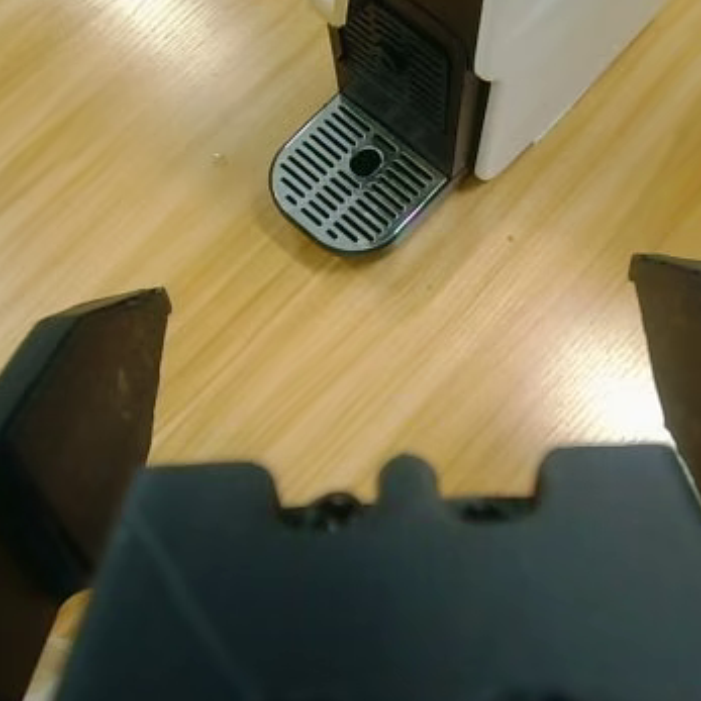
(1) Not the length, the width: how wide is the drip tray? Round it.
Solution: 8 cm
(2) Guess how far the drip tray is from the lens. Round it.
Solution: 33 cm
